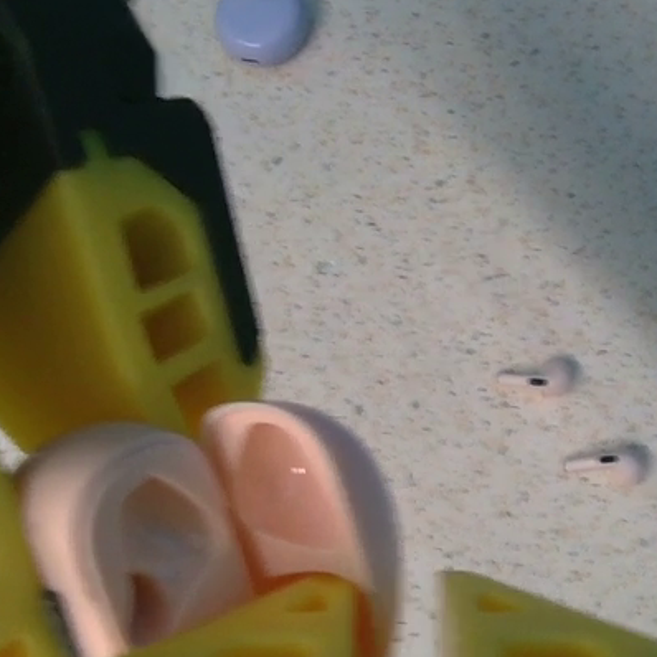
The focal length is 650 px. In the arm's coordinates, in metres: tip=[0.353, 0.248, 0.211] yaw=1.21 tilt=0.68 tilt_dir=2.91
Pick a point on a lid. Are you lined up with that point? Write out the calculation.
Lid: pixel (306, 520)
Spot straight below the gripper: (399, 601)
Gap right in the picture ≈ -0.010 m
Gap up in the picture ≈ 0.011 m
Picture right, in the arm's axes = (cos(yaw), sin(yaw)) = (cos(1.21), sin(1.21)) = (0.353, 0.936)
Picture up, in the arm's axes = (-sin(yaw), cos(yaw)) = (-0.936, 0.353)
Move = gap right × picture right + gap up × picture up = -0.010 × (0.353, 0.936) + 0.011 × (-0.936, 0.353) = (-0.014, -0.005) m
Goal = tip + move = (0.353, 0.248) + (-0.014, -0.005) = (0.339, 0.243) m
Length of the move = √((-0.014)² + (-0.005)²) = 0.015 m
Lined up (within 0.02 m)? 0.015 < 0.02, so yes
